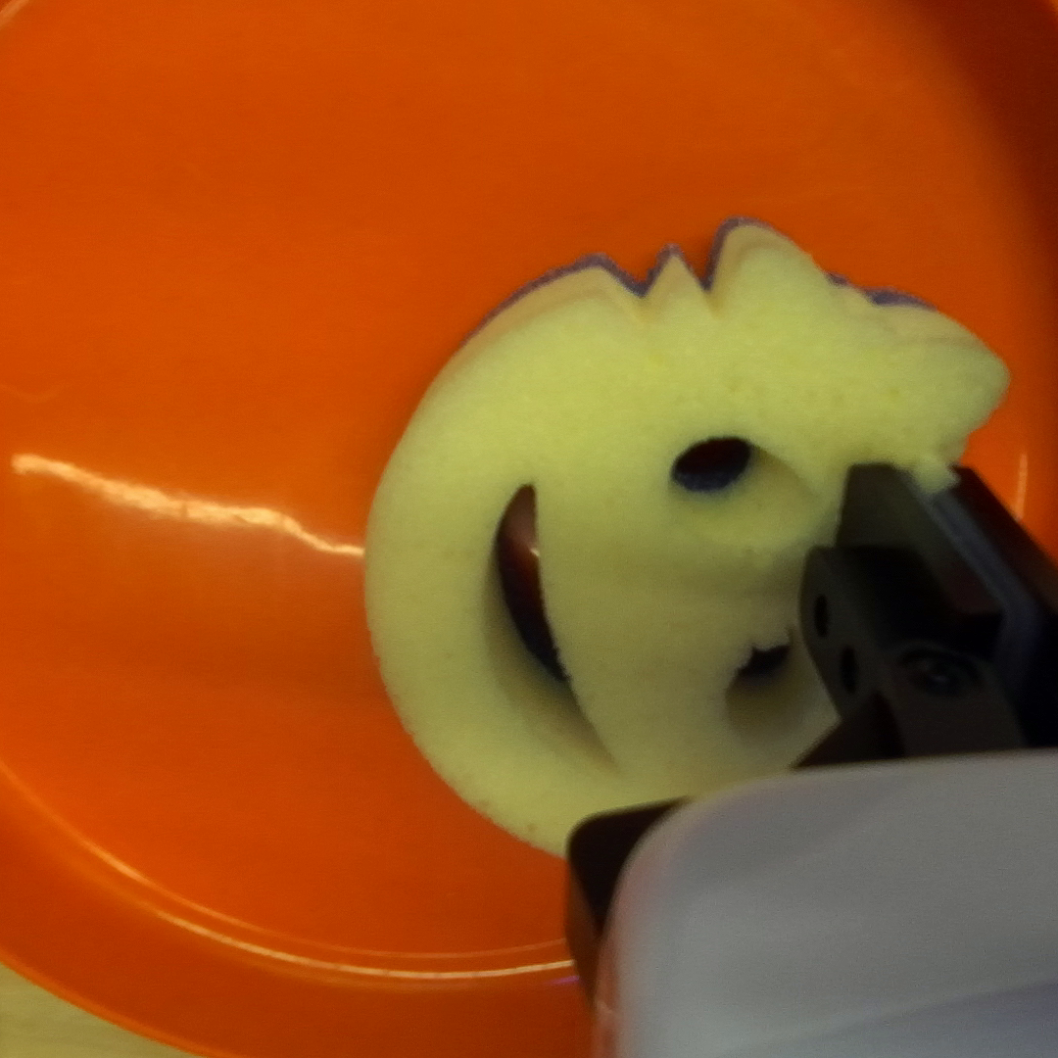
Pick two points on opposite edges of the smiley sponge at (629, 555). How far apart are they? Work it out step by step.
True size: about 10.6 cm
Edges: (494, 820), (791, 241)
Size in pixels = sqrt((791 - 494)^2 + (820 - 241)^2) = 651 px
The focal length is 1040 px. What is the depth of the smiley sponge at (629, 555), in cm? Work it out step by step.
Distance = focal length * true size / size in pixels = 1040 * 10.6 / 651 = 16.9 cm
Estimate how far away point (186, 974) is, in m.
0.229
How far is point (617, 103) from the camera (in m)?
0.174
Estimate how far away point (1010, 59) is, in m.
0.161
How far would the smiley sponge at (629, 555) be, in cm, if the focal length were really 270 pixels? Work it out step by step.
Distance = focal length * true size / size in pixels = 270 * 10.6 / 651 = 4.4 cm
